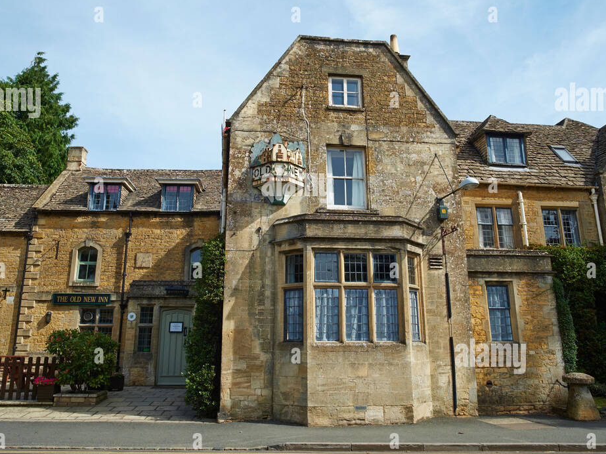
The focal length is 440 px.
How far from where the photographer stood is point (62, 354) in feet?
47.3

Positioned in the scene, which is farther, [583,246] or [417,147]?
[583,246]

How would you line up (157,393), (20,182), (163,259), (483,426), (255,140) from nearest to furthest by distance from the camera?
(483,426) < (255,140) < (157,393) < (163,259) < (20,182)

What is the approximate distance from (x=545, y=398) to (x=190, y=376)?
10.7 meters

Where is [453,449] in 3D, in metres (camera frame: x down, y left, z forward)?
(4.61, -3.12, 9.39)

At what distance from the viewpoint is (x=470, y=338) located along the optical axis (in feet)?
43.6

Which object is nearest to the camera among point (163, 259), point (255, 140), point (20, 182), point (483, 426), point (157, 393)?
point (483, 426)

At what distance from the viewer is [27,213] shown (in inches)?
899

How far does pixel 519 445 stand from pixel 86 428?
9866mm

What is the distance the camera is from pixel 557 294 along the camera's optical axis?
49.4 feet

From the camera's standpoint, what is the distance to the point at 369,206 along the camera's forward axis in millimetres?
13598

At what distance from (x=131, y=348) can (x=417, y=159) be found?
1464 cm

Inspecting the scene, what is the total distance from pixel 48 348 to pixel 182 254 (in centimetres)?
808

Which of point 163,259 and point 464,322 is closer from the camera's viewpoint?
point 464,322

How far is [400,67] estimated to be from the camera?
14.9 m

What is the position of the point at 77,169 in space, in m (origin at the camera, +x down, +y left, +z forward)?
(-3.36, 13.17, 25.66)

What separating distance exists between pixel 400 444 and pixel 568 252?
36.4 feet

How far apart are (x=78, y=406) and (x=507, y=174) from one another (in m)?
17.7

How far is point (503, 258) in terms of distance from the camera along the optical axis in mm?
14625

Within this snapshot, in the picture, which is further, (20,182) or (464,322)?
(20,182)

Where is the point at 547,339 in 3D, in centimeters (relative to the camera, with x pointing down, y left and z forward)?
(354, -770, 1425)

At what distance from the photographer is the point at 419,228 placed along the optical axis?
1327 centimetres

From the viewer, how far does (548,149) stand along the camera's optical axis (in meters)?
20.5
